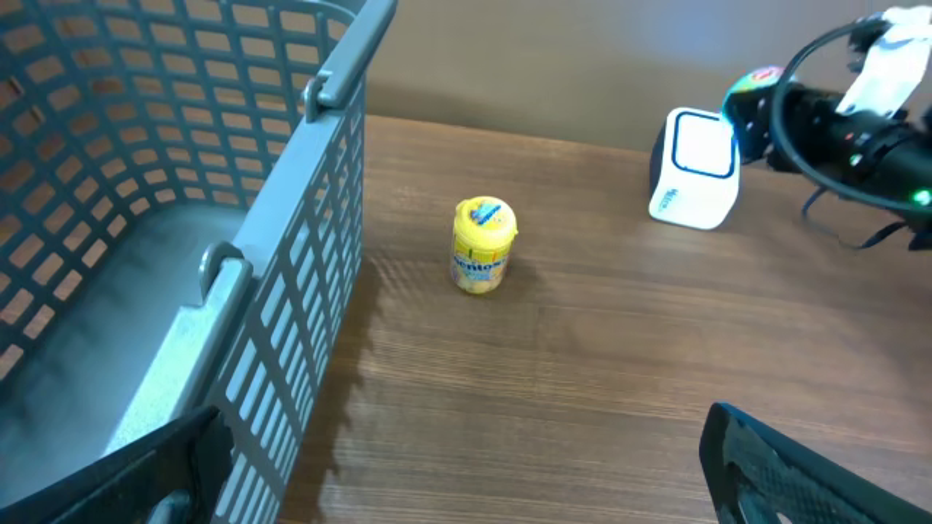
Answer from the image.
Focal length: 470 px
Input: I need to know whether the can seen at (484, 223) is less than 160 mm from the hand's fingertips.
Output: No
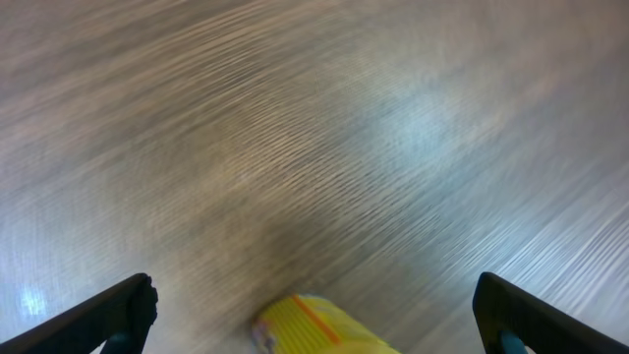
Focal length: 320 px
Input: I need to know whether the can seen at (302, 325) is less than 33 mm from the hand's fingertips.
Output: No
